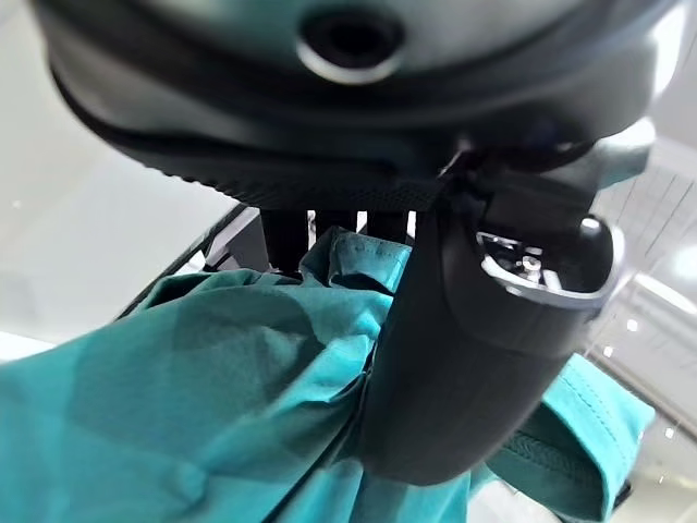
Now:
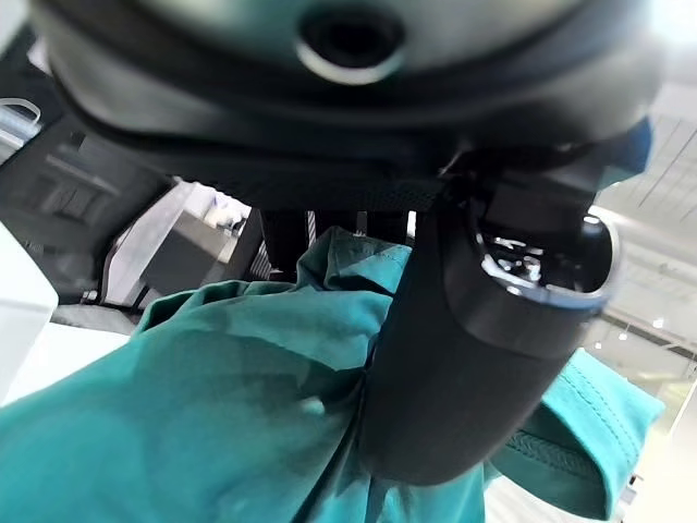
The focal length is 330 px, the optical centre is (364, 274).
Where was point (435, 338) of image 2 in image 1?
on the gripper
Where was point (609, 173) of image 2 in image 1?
on the gripper
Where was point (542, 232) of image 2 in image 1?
on the gripper
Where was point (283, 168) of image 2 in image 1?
on the gripper
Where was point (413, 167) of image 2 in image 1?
on the gripper
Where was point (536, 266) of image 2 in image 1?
on the gripper
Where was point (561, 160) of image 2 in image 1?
on the gripper
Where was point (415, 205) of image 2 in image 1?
on the gripper
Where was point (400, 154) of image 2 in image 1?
on the gripper
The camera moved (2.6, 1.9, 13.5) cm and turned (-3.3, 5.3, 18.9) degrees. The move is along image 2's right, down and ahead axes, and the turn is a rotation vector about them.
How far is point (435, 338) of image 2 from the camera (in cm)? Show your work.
Match in image 1: it moves with the camera, so can't triangulate
Depth ≈ 6.9 cm
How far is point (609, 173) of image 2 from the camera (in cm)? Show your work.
Match in image 1: it moves with the camera, so can't triangulate
Depth ≈ 5.9 cm
